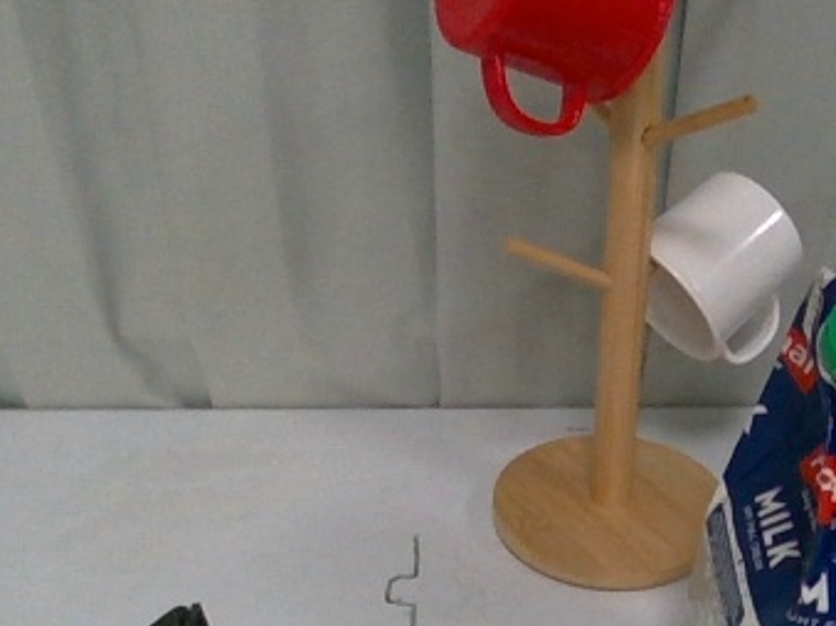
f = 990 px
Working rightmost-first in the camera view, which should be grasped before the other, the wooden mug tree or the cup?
the cup

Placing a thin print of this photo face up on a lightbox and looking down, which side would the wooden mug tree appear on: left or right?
right

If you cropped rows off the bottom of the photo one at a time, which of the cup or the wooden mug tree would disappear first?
the wooden mug tree

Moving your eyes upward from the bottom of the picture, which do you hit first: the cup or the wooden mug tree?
the wooden mug tree

